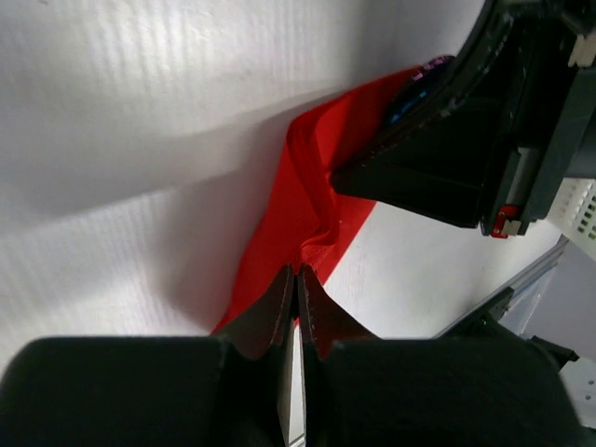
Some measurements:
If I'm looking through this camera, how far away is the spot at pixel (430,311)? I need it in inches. 16.7in
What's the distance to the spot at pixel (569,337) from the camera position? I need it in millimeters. 725mm
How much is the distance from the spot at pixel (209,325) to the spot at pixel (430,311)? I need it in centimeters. 29.9cm
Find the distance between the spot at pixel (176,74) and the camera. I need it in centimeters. 14.2cm
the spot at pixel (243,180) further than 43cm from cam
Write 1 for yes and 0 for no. 0
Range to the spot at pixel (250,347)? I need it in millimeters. 69mm
